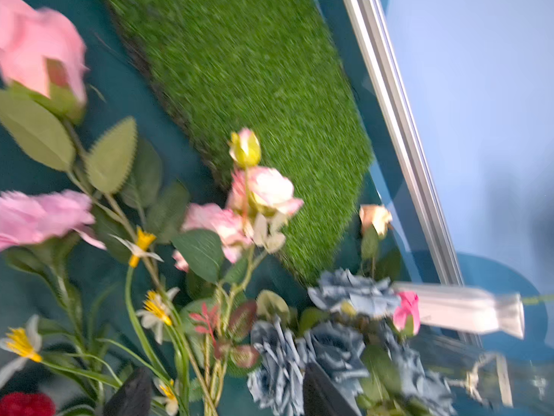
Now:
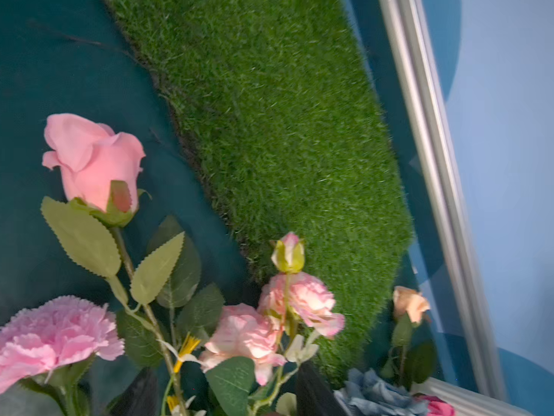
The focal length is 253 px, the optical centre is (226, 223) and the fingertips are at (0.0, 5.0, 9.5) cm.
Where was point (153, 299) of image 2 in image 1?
[116, 191]
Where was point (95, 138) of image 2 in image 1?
[17, 10]
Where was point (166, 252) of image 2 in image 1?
[120, 140]
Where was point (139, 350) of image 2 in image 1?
[116, 243]
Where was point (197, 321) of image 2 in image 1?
[165, 216]
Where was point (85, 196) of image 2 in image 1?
[23, 80]
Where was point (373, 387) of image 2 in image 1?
[342, 277]
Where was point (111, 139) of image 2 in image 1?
[36, 13]
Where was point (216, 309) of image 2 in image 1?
[182, 205]
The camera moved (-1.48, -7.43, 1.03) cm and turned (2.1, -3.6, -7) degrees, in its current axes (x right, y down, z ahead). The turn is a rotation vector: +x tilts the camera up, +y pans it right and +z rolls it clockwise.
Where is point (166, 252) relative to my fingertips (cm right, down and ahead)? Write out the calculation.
In image 1: (120, 140)
Lens distortion: small
Without the rotation = (120, 140) rotated by (-2.1, 3.6, 7) degrees = (149, 141)
Shift in y = 141 - 252 = -111 px
Pixels from centre = 141 - 223 = -82 px
Depth = (focal length · move down - pixels from centre · move ahead) / shift = (253 · (-7.43) - (-82) · 1.03) / (-111) = (-1879.79 - (-84.46)) / (-111) = -1795.33 / (-111) = 16.2 cm
Right of the camera ≈ -3.8 cm
Down from the camera ≈ 1.7 cm
Offset = (right, down, depth) - fingertips = (-3.8, 1.7, 16.2) - (0.0, 5.0, 9.5) = (-3.8, -3.3, 6.7) cm
Between the fingers? no
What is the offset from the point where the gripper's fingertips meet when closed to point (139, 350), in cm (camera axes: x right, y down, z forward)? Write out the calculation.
In image 1: (116, 243)
Lens distortion: small
Without the rotation = (116, 243) rotated by (-2.1, 3.6, 7) degrees = (132, 239)
Shift in y = 239 - 350 = -111 px
Pixels from centre = 239 - 223 = 16 px
Depth = (focal length · move down - pixels from centre · move ahead) / shift = (253 · (-7.43) - 16 · 1.03) / (-111) = (-1879.79 - 16.48) / (-111) = -1896.27 / (-111) = 17.1 cm
Right of the camera ≈ -5.8 cm
Down from the camera ≈ 8.0 cm
Offset = (right, down, depth) - fingertips = (-5.8, 8.0, 17.1) - (0.0, 5.0, 9.5) = (-5.8, 3.0, 7.6) cm
Between the fingers? no
